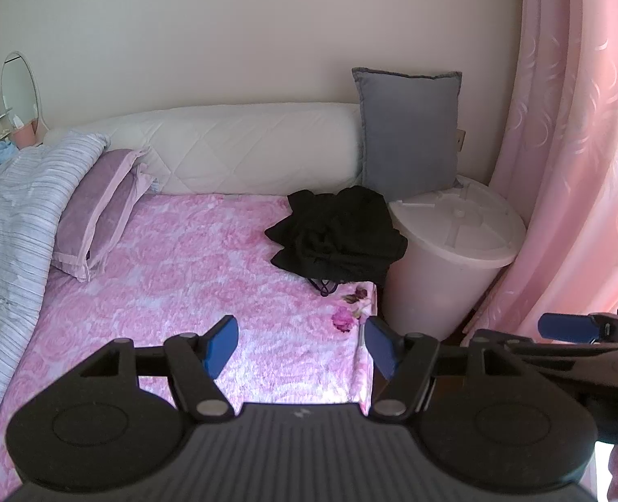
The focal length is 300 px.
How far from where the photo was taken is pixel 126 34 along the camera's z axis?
793 mm

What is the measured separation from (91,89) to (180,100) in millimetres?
482

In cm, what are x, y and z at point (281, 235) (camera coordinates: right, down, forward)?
(-7.6, -4.3, 83.3)

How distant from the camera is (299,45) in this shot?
34.24 inches

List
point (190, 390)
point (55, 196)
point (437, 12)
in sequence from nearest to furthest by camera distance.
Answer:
1. point (190, 390)
2. point (55, 196)
3. point (437, 12)

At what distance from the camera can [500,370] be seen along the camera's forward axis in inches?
3.01

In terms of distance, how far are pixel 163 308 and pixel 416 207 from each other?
796 mm

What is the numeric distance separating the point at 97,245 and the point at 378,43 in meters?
1.129

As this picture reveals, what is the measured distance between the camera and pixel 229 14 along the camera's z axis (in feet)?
2.585

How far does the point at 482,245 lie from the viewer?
79.4 centimetres

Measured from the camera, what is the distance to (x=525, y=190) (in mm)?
849

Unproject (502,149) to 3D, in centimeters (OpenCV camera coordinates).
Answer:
(72.6, -37.4, 91.4)

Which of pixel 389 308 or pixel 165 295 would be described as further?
pixel 389 308

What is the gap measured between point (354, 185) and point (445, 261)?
1.254ft

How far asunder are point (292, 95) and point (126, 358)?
1095 mm

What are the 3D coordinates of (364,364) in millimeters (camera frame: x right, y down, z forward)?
(113, 226, 568)

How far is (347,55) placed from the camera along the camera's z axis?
2.896 ft

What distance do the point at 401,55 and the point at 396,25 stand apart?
4.59 inches

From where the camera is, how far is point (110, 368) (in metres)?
0.077

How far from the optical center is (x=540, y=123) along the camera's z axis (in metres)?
0.682

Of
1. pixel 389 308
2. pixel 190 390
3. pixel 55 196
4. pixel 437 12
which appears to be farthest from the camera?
pixel 389 308

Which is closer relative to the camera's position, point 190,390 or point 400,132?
point 190,390

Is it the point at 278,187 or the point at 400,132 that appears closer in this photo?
the point at 400,132
